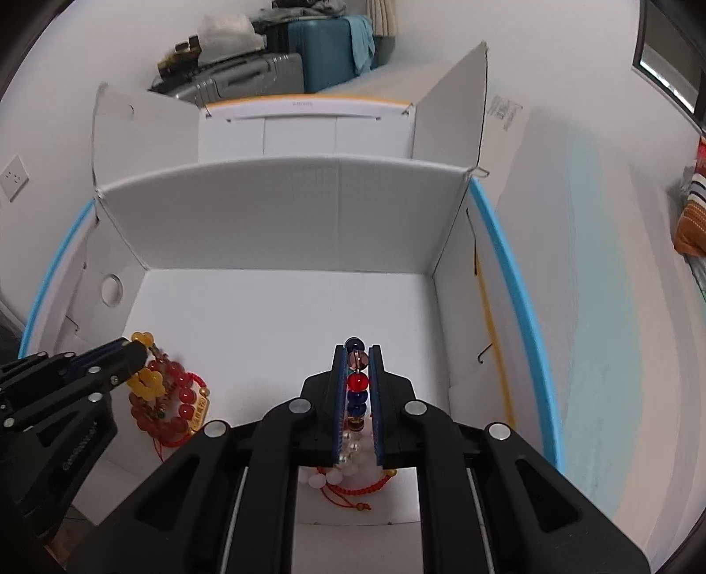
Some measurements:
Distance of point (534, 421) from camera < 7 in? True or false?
true

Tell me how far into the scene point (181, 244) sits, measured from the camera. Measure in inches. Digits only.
8.7

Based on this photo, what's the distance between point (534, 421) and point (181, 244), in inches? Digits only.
11.8

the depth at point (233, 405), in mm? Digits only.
184

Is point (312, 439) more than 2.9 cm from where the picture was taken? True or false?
true

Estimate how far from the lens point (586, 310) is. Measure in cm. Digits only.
24.9

